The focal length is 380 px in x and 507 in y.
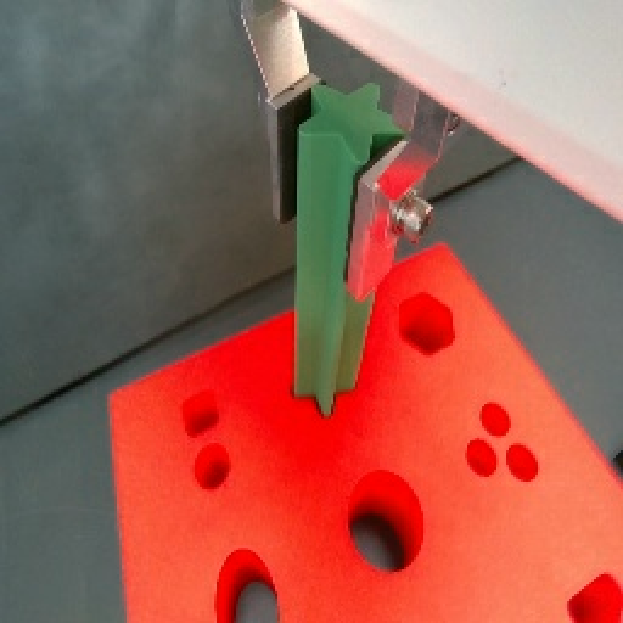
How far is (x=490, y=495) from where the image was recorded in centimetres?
18.4

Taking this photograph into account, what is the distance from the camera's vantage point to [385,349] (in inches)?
8.93

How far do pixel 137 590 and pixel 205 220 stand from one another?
196mm

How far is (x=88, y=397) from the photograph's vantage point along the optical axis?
0.274 meters

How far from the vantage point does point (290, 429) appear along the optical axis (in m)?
0.204

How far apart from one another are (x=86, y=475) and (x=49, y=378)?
0.210 ft

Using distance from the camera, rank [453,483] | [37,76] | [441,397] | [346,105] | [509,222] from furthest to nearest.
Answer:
1. [509,222]
2. [37,76]
3. [441,397]
4. [453,483]
5. [346,105]

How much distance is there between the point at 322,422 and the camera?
20.5 centimetres

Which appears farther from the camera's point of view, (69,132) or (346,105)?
(69,132)

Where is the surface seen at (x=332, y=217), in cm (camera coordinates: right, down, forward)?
(1.0, -2.5, 13.4)

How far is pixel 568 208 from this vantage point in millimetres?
361

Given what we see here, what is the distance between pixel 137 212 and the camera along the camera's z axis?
281 millimetres

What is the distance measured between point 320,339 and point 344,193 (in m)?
0.069

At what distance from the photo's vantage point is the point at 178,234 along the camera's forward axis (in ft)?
0.956

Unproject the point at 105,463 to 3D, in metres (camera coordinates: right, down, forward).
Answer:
(-0.131, 0.074, 0.250)

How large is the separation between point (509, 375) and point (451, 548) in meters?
0.085

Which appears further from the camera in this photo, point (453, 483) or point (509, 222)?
point (509, 222)

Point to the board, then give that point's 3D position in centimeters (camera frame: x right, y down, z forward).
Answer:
(293, 490), at (-0.5, 6.5, 18.8)
